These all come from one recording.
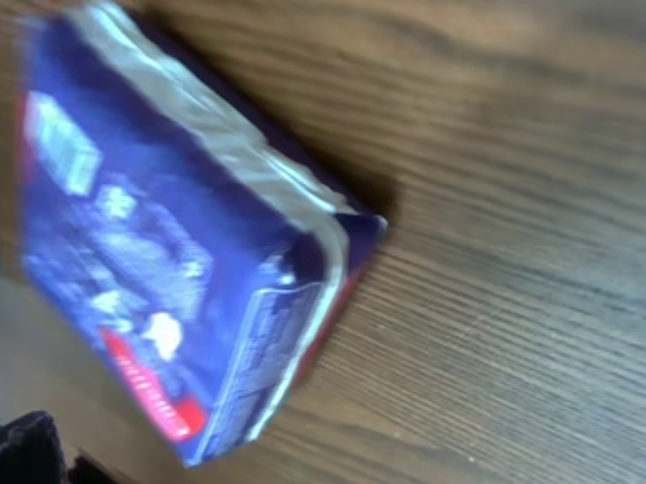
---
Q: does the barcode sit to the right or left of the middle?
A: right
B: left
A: B
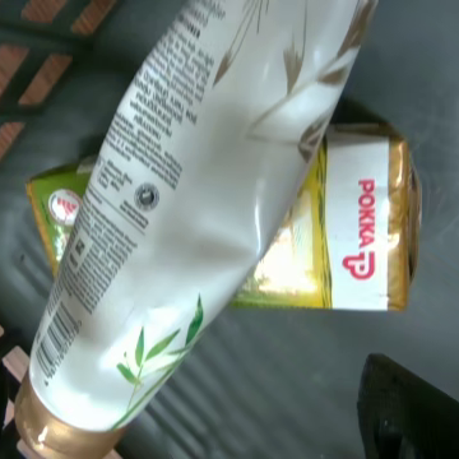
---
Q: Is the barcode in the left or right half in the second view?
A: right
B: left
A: B
